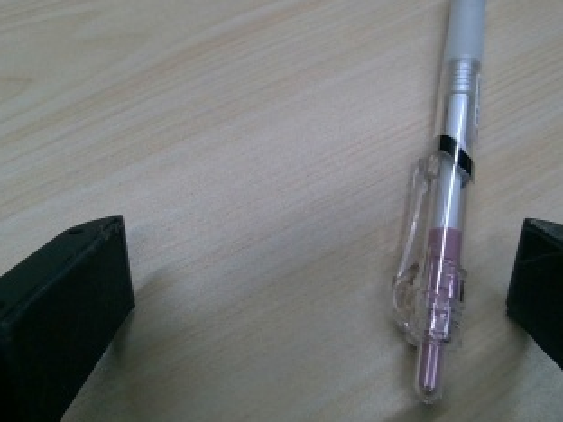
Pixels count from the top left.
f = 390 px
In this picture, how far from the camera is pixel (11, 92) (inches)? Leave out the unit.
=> 5
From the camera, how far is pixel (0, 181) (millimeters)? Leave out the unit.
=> 116
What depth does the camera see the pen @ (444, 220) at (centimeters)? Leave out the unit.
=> 10
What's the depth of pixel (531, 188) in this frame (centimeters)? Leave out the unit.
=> 11
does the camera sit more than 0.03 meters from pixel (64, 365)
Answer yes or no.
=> yes
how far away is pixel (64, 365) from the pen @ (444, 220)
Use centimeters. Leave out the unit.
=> 9
